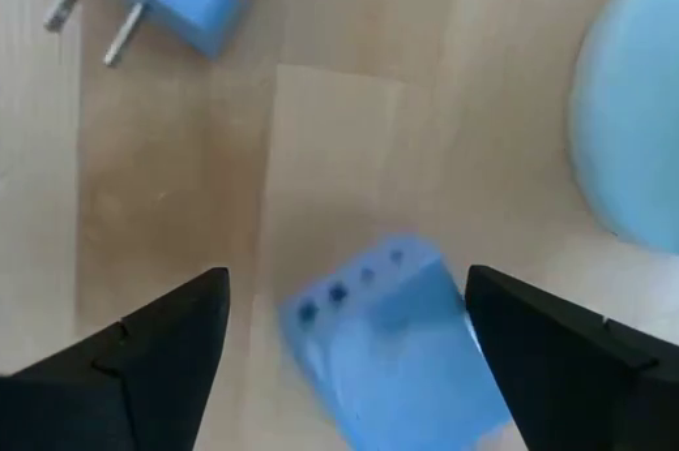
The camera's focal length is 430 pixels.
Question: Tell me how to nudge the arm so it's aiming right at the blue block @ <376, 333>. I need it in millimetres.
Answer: Right 5 mm and down 7 mm.

